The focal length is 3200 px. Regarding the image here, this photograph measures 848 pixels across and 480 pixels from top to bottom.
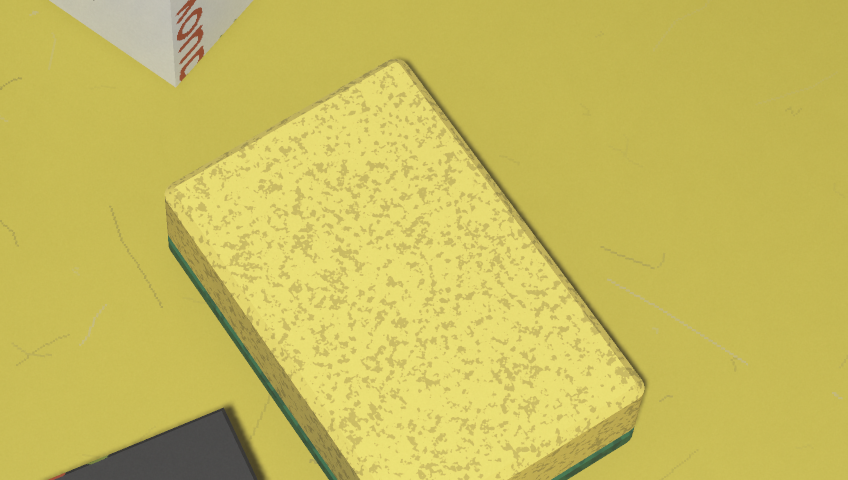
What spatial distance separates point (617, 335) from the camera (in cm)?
68.8

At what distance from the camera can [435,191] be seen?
671 millimetres

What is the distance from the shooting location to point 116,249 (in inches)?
27.26

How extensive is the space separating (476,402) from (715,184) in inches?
3.49

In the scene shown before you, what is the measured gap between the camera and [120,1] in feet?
2.267

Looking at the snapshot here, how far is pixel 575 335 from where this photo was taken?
65.8 centimetres

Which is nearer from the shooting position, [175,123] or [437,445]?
[437,445]

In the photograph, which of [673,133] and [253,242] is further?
[673,133]

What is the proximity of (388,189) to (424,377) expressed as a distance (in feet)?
0.142

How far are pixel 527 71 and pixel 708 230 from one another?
5.5cm

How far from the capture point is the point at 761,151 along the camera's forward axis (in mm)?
709

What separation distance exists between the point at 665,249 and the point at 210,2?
113 millimetres

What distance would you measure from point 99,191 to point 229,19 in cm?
5.0

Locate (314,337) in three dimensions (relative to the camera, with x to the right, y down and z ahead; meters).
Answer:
(-0.022, 0.020, 0.655)

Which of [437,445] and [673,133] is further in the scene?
[673,133]

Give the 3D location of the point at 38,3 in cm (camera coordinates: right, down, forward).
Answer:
(-8.7, -5.3, 71.7)

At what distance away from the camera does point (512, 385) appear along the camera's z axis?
65.2cm

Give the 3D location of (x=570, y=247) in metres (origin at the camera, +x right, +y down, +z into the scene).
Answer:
(0.032, 0.002, 0.697)

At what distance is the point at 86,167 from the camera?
70.0 cm

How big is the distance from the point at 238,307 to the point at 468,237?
5.0 centimetres

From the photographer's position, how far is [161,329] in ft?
2.247
